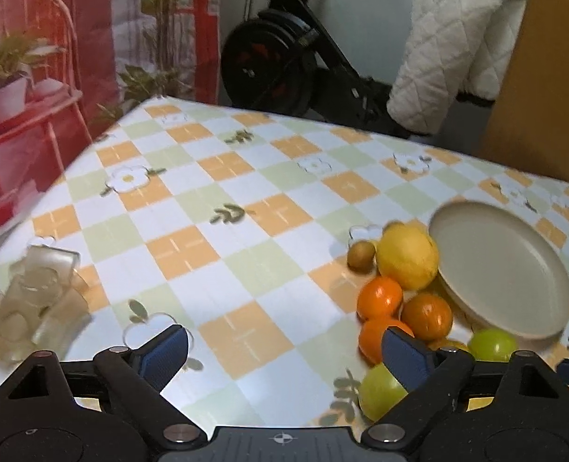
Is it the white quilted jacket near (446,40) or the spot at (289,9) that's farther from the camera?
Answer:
spot at (289,9)
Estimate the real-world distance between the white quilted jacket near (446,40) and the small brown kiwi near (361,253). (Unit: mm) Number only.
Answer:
704
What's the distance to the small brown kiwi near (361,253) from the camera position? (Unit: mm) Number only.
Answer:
313
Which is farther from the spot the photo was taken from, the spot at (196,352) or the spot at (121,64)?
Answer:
spot at (121,64)
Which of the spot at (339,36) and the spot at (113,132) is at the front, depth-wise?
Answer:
spot at (113,132)
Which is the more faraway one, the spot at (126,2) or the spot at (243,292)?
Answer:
spot at (126,2)
